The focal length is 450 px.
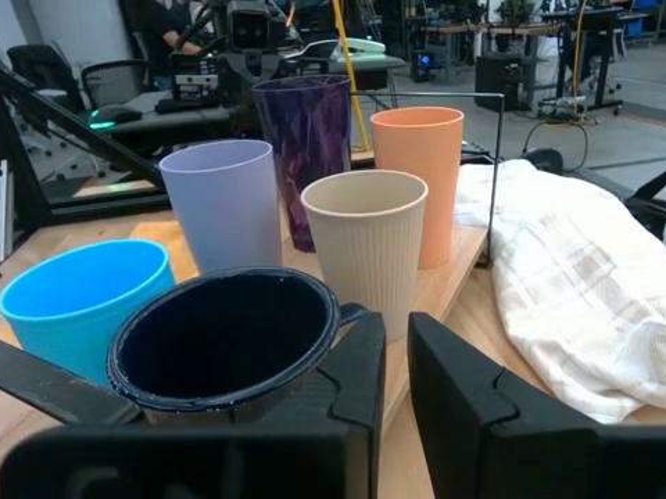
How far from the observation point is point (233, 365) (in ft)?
0.876

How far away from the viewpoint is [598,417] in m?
0.284

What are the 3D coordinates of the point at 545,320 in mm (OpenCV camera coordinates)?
(173, 58, 353)

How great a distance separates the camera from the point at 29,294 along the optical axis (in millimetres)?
257

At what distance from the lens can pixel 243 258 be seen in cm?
31.8

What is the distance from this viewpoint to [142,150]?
3.619ft

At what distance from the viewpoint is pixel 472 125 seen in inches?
142.27

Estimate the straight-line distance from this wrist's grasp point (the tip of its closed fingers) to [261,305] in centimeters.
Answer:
15.5

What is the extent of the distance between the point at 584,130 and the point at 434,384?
407.7 centimetres

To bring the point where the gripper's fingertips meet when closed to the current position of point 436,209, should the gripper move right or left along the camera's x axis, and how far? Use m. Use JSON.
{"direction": "right", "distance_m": 0.071}

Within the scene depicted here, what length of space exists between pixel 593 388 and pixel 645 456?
31.8 cm

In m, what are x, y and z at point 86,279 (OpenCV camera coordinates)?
(-0.154, 0.019, 0.288)

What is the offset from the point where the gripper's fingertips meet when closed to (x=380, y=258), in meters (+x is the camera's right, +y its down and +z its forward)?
(0.013, -0.013, 0.167)

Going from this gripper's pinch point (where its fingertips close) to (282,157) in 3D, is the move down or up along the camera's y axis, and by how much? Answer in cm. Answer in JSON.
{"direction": "up", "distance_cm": 10.0}

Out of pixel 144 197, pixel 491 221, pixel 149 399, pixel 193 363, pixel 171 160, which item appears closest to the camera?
pixel 149 399

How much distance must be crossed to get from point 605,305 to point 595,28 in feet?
13.636

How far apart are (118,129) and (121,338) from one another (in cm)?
100.7

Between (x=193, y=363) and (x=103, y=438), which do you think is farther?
(x=193, y=363)

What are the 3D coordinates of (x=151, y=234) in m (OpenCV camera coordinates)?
(-0.246, -0.020, 0.624)

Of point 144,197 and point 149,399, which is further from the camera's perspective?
point 144,197

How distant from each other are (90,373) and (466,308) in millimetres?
302

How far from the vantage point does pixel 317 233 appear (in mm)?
283

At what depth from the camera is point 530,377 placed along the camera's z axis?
12.88 inches

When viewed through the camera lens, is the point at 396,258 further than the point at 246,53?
No

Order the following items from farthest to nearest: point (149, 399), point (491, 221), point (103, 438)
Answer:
point (491, 221) > point (149, 399) > point (103, 438)

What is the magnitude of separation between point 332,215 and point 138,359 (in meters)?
0.126

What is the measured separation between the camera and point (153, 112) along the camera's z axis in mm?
1159
